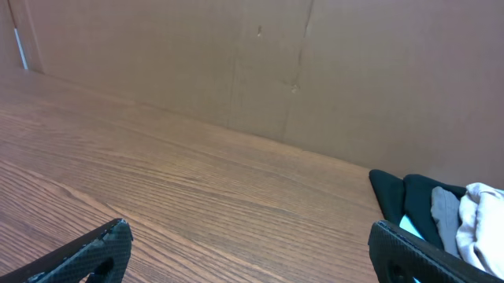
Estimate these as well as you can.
Compute the distance along the gripper's forward axis from the finger tips to the pale cloth at (x=480, y=233). [metres] Roughly is fine. Reply in plain English.
Answer: Around 0.18 m to go.
Quick one: lateral offset from the jaws to the pale cloth at (x=480, y=233)? [metres] Roughly is fine. Reply in plain English.
Answer: For the pale cloth at (x=480, y=233): 0.30 m to the right.
